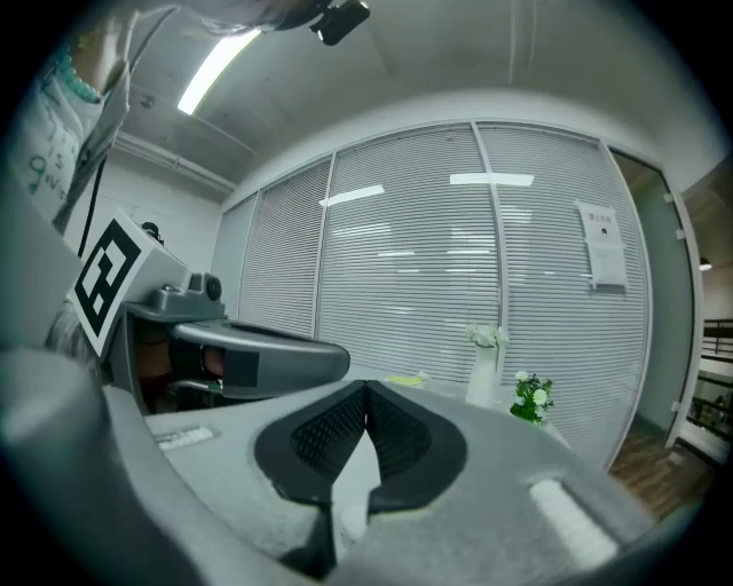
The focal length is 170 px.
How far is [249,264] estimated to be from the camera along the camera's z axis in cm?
157.5

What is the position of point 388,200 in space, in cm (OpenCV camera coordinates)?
(12.7, -60.3, 103.9)

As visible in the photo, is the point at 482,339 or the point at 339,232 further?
the point at 339,232

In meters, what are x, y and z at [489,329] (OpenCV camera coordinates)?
(0.389, 0.114, 0.489)

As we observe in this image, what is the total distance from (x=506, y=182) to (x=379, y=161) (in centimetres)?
87.1

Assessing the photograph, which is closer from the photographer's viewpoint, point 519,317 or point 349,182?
point 519,317

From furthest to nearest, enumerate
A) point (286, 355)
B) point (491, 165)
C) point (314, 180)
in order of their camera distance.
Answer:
1. point (314, 180)
2. point (491, 165)
3. point (286, 355)

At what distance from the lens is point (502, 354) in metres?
0.698

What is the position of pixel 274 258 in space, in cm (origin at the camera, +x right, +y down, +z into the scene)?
(-84.0, -31.8, 140.8)

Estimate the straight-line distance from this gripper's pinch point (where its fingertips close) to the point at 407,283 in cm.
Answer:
87.2

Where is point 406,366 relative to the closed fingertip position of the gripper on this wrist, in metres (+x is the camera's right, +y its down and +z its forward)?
(0.208, 0.346, 0.790)

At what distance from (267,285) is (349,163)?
1254 mm

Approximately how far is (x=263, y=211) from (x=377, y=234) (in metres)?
1.412

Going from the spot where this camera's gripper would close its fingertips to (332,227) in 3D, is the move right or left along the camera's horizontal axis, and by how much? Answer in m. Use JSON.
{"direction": "left", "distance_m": 0.255}

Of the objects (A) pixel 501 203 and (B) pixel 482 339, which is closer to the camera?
(B) pixel 482 339

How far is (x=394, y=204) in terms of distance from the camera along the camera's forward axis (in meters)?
1.021

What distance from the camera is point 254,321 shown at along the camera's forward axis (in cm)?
144.2

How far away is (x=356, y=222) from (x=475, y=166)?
857 millimetres

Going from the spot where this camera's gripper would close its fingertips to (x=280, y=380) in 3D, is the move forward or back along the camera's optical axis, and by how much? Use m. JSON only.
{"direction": "back", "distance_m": 0.026}

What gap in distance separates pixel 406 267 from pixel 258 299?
4.393 feet

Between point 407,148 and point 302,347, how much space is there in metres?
1.471

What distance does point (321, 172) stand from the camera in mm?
1326

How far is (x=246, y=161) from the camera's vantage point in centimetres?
209.5

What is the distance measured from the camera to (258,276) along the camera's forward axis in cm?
148.1

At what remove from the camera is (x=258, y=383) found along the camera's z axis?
7.4 centimetres

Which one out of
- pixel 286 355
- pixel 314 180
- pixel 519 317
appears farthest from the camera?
pixel 314 180

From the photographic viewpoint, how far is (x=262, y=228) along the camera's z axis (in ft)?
5.096
